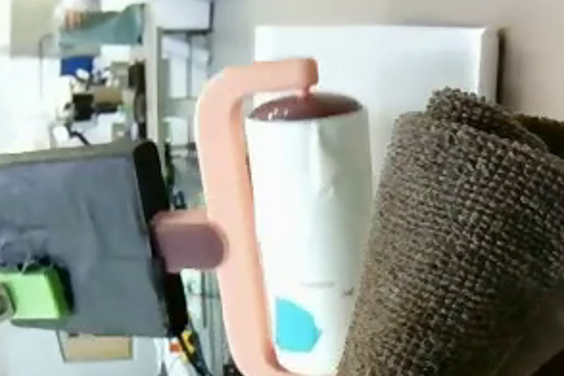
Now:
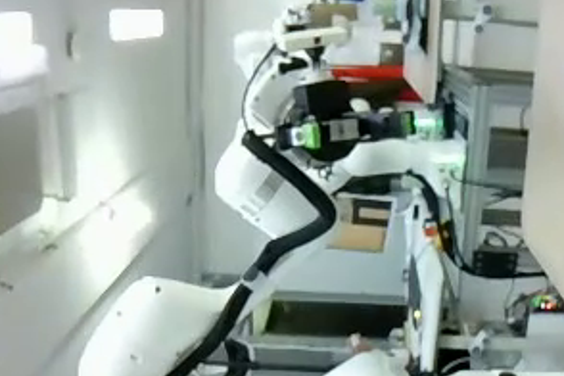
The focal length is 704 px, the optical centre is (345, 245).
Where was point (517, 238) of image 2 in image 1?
hidden
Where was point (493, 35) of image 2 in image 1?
hidden
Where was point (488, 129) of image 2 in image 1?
hidden
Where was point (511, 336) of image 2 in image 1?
out of view
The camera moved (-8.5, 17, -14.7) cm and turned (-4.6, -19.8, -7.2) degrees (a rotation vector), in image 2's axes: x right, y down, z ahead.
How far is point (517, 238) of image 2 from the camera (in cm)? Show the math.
Same point in image 1: hidden, so can't triangulate
Depth by eye ≈ 228.5 cm
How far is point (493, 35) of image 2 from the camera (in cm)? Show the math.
Same point in image 1: hidden, so can't triangulate
Depth by eye ≈ 251.5 cm
